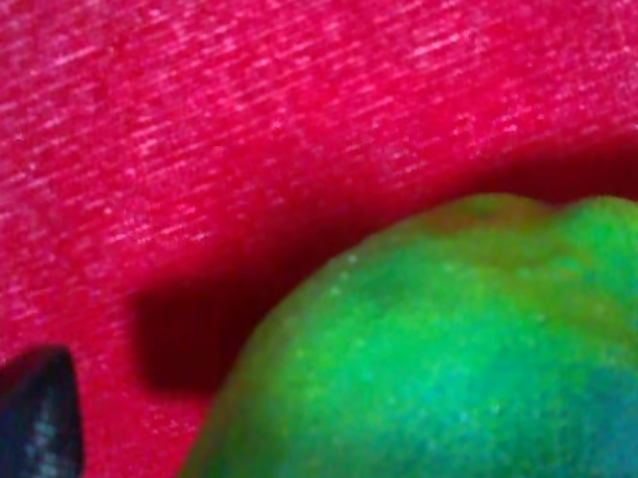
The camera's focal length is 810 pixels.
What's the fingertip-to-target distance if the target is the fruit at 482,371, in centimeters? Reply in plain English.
The gap between the jaw tips and the fruit at 482,371 is about 4.7 centimeters.
